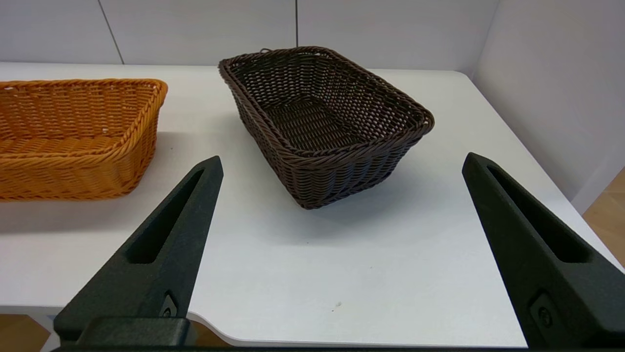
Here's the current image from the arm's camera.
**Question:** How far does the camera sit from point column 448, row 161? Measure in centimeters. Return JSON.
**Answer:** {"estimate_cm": 47.5}

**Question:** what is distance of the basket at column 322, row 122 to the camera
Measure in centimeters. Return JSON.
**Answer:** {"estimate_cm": 52.8}

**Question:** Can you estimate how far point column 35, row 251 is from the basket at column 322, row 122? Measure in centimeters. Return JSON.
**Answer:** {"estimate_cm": 44.0}

